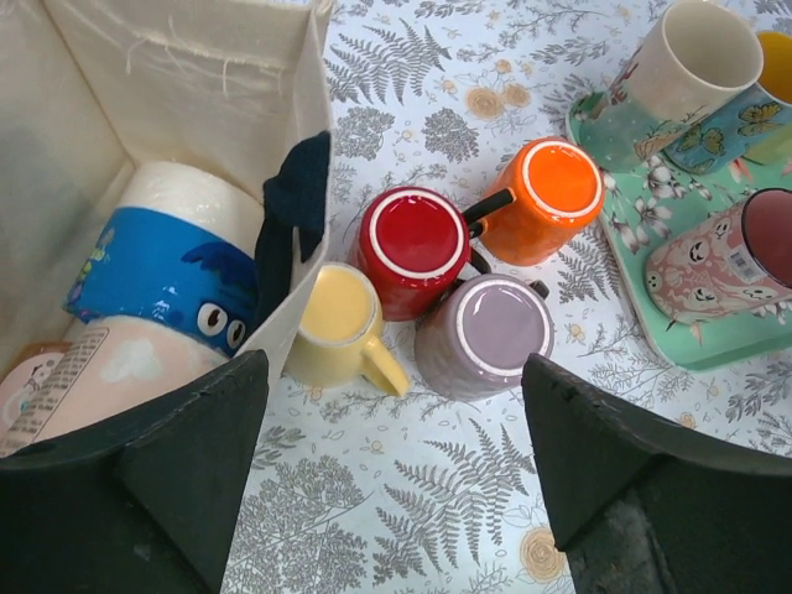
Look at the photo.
Consider the mauve mug at <477, 340>. Is the pink mug at <727, 266> to its right or its left in the image? right
Given that the pink mug at <727, 266> won't move, must the orange mug at <548, 194> go left or right to reach it? right
Which direction on screen, down or up, brings the mauve mug at <477, 340> to the orange mug at <548, 194>? up
Is 370 millimeters forward too short, in the sense that the gripper's fingertips would stop short of the orange mug at <548, 194>? no
